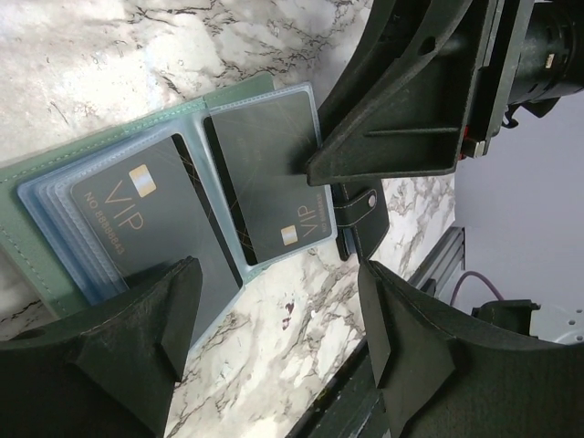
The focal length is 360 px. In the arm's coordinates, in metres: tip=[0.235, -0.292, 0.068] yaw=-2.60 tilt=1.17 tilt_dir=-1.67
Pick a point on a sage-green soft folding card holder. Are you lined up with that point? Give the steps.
Sage-green soft folding card holder: pixel (23, 242)
Where the gripper would land if it went straight down: (213, 260)
Offset right in the picture ~ -0.075 m
Offset up in the picture ~ 0.015 m
Picture right, in the arm's axes = (cos(yaw), sin(yaw)) = (cos(-2.60), sin(-2.60)) = (-0.857, -0.516)
Picture up, in the arm's axes = (-sin(yaw), cos(yaw)) = (0.516, -0.857)
Move = offset right * picture right + offset up * picture up = -0.075 * (-0.857, -0.516) + 0.015 * (0.516, -0.857) = (0.072, 0.026) m
New position = tip + move = (0.235, -0.292) + (0.072, 0.026) = (0.307, -0.266) m
Length of the move = sqrt(0.072**2 + 0.026**2) = 0.077 m
Lined up (within 0.02 m)? 0.077 >= 0.02, so no
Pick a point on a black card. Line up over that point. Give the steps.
Black card: pixel (262, 141)
Where the gripper would land if it went straight down: (213, 260)
Offset right in the picture ~ 0.023 m
Offset up in the picture ~ 0.059 m
Picture right, in the arm's axes = (cos(yaw), sin(yaw)) = (cos(-2.60), sin(-2.60)) = (-0.857, -0.516)
Picture up, in the arm's axes = (-sin(yaw), cos(yaw)) = (0.516, -0.857)
Move = offset right * picture right + offset up * picture up = 0.023 * (-0.857, -0.516) + 0.059 * (0.516, -0.857) = (0.011, -0.062) m
New position = tip + move = (0.235, -0.292) + (0.011, -0.062) = (0.246, -0.354) m
Length of the move = sqrt(0.011**2 + (-0.062)**2) = 0.063 m
Already lined up (within 0.02 m)? 0.063 >= 0.02, so no
